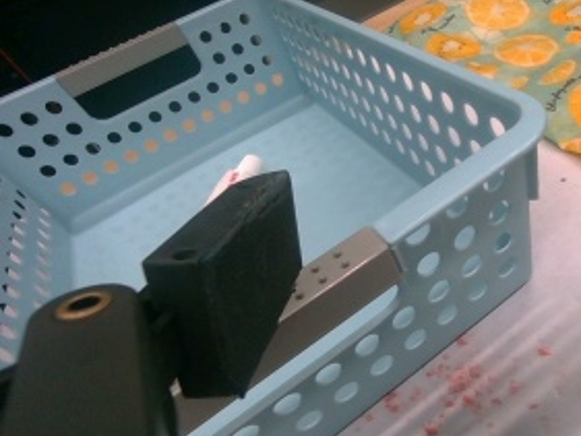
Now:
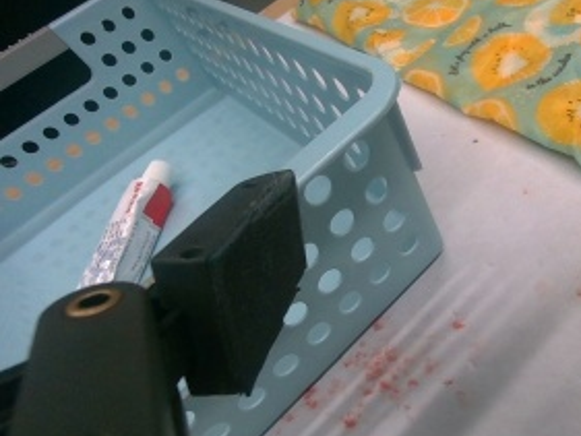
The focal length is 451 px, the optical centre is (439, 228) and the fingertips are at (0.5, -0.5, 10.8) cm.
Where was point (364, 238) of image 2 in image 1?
[476, 256]
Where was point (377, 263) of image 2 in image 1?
[478, 281]
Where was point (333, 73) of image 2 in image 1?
[467, 99]
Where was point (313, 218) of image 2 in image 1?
[446, 230]
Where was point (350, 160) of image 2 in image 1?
[486, 182]
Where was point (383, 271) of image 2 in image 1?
[480, 290]
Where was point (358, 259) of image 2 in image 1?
[465, 274]
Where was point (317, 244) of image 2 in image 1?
[440, 255]
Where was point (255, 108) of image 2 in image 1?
[346, 119]
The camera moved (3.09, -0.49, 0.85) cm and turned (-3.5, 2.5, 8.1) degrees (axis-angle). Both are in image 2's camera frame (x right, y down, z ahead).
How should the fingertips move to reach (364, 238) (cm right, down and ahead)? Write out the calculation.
Match in image 1: (476, 256)
Lens distortion: small
Without the rotation = (476, 256) rotated by (3.5, -2.5, -8.1) degrees = (458, 224)
Shift in x = 458 - 364 = 94 px
Pixels from centre = 458 - 439 = 19 px
Depth = (focal length * move right - pixels from centre * move ahead) / shift = (451 * 3.09 - 19 * 0.85) / 94 = (1393.59 - 16.15) / 94 = 1377.44 / 94 = 14.7 cm
Right of the camera = (x - centre x) * depth / focal length = (364 - 439) * 14.7 / 451 = -2.4 cm
Down from the camera = (y - centre y) * depth / focal length = (238 - 228) * 14.7 / 451 = 0.3 cm
From the fingertips = (right, down, depth) - fingertips = (-2.4, 0.3, 14.7) - (0.5, -0.5, 10.8) = (-2.9, 0.8, 3.9) cm
Would the fingertips close on that exact spot? no
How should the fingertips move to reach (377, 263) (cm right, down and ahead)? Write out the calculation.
Match in image 1: (478, 281)
Lens distortion: small
Without the rotation = (478, 281) rotated by (3.5, -2.5, -8.1) degrees = (463, 249)
Shift in x = 463 - 377 = 86 px
Pixels from centre = 463 - 439 = 24 px
Depth = (focal length * move right - pixels from centre * move ahead) / shift = (451 * 3.09 - 24 * 0.85) / 86 = (1393.59 - 20.4) / 86 = 1373.19 / 86 = 16.0 cm
Right of the camera = (x - centre x) * depth / focal length = (377 - 439) * 16.0 / 451 = -2.2 cm
Down from the camera = (y - centre y) * depth / focal length = (263 - 228) * 16.0 / 451 = 1.2 cm
From the fingertips = (right, down, depth) - fingertips = (-2.2, 1.2, 16.0) - (0.5, -0.5, 10.8) = (-2.7, 1.7, 5.2) cm
Would the fingertips close on that exact spot? no
